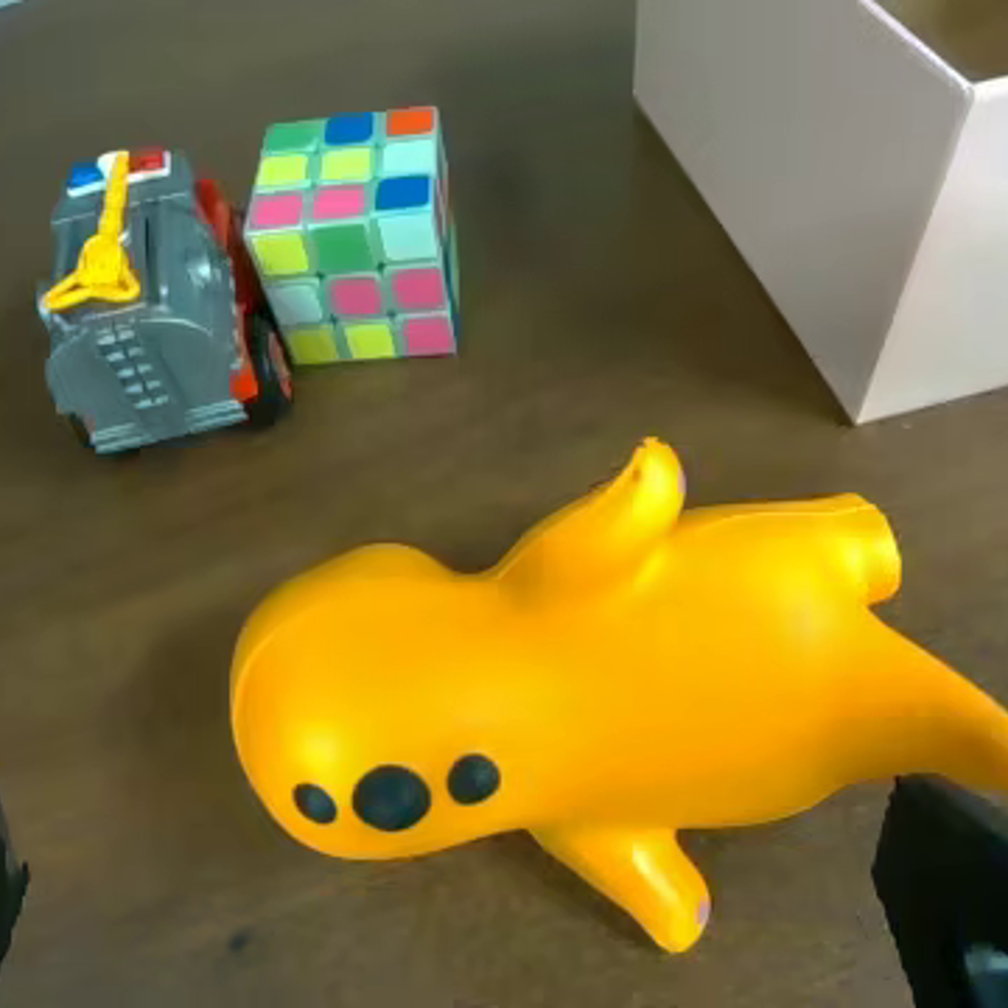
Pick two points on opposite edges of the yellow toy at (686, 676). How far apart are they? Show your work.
Real size ≈ 12.9 cm
Edge pixels: (307, 842), (897, 585)
Apparent size = √((897 − 307)² + (842 − 585)²) = 644 px
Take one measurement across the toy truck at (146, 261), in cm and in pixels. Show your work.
Real size ≈ 8.2 cm
Edge pixels: (126, 152), (179, 435)
Apparent size = √((179 − 126)² + (435 − 152)²) = 288 px
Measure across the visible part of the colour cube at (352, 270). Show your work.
Real size ≈ 7.7 cm
Edge pixels: (338, 115), (361, 360)
Apparent size = √((361 − 338)² + (360 − 115)²) = 246 px
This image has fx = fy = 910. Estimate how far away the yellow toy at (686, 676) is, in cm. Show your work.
Depth = focal length × real size / apparent size = 910 × 12.9 / 644 = 18.2 cm
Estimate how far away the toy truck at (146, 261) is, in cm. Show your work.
Depth = focal length × real size / apparent size = 910 × 8.2 / 288 = 25.9 cm
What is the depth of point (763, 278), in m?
0.30
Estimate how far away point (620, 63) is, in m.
0.40
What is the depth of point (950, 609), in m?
0.23
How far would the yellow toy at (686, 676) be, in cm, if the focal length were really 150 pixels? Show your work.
Depth = focal length × real size / apparent size = 150 × 12.9 / 644 = 3.0 cm
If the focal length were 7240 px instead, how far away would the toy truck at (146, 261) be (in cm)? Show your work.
Depth = focal length × real size / apparent size = 7240 × 8.2 / 288 = 206.1 cm
